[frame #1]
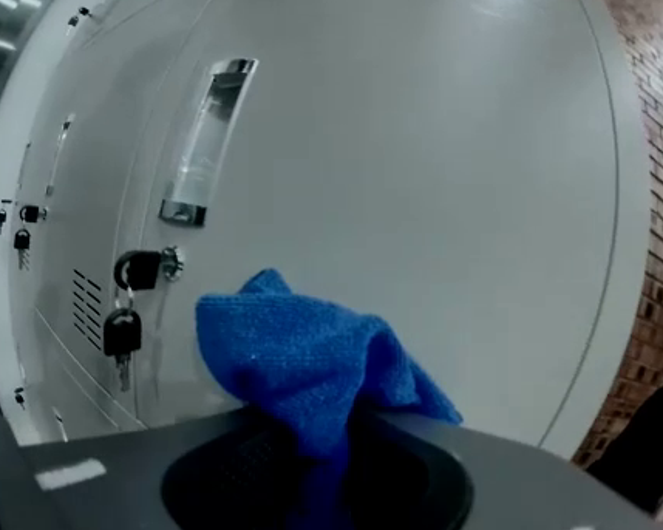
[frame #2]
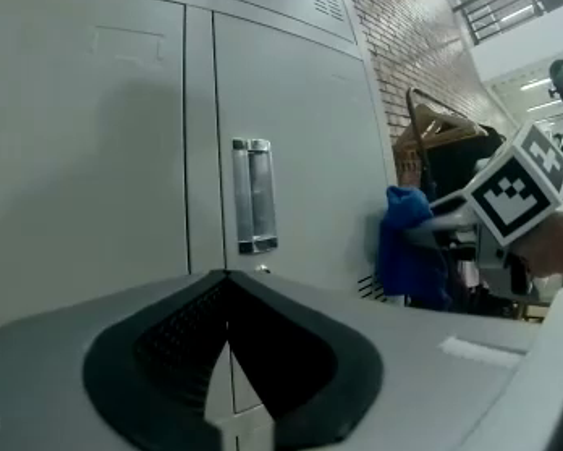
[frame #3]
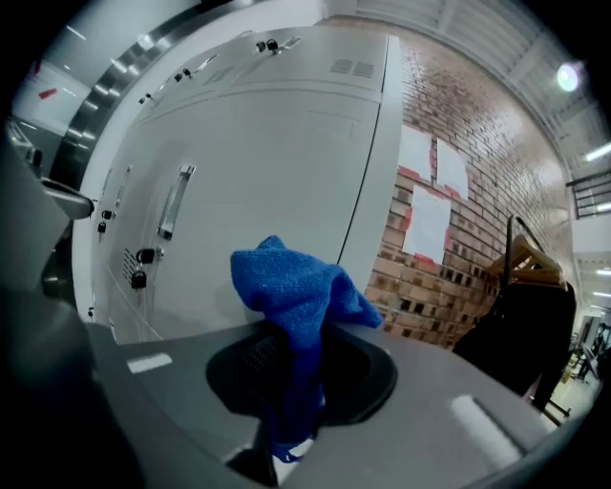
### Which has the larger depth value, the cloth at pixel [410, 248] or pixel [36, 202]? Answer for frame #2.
cloth at pixel [410, 248]

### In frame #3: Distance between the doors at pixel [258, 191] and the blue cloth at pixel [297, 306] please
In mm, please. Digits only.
112

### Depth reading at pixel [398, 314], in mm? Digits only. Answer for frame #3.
493

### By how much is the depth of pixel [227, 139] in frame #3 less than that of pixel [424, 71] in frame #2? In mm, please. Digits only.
1746

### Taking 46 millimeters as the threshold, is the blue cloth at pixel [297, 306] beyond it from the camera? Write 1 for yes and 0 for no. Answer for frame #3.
1

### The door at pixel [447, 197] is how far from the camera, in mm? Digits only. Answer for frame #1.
89

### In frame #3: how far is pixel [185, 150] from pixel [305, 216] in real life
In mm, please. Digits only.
218

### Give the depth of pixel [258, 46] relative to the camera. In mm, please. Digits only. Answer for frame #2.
219

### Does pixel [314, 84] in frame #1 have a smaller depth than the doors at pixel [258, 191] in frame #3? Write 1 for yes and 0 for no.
1

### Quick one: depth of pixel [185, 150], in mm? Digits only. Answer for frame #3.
157

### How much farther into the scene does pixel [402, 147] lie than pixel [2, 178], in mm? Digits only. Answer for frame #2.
1166

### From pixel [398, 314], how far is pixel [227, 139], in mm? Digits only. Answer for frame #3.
722

